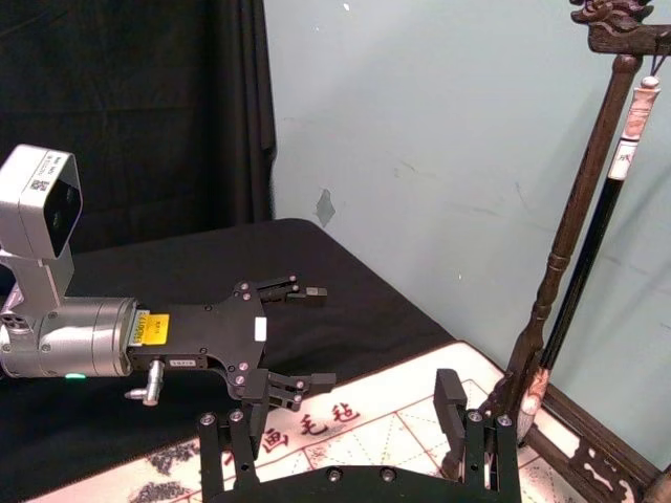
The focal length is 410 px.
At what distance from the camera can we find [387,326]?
0.515 meters

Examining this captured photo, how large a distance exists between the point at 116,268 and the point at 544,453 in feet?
2.045

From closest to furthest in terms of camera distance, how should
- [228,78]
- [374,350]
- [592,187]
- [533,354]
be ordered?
[592,187] < [533,354] < [374,350] < [228,78]

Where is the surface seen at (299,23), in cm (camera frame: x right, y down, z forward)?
(-6.8, -41.6, 74.4)

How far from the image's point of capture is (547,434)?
1.168ft

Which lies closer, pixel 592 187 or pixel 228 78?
pixel 592 187

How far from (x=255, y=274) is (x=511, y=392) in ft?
1.323

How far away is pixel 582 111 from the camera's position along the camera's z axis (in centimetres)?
35.2

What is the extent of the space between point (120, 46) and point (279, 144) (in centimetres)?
36.5

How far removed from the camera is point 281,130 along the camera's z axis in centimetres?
90.3

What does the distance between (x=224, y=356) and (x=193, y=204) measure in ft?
2.663

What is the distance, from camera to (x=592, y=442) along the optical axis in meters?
0.275

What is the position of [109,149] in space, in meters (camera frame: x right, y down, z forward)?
(-0.490, -0.222, 0.882)

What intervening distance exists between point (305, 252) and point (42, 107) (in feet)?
1.972

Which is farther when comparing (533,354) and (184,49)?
(184,49)

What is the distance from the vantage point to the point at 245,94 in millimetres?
876

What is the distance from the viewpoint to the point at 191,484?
1.138 feet

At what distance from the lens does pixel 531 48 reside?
38.0 centimetres

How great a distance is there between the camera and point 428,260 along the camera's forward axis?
553mm

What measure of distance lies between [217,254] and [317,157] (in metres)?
0.262

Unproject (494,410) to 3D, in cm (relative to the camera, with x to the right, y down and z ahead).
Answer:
(13.2, 13.3, 34.3)

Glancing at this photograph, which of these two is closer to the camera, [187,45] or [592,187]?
[592,187]

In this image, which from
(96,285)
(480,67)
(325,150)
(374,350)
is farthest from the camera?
(325,150)
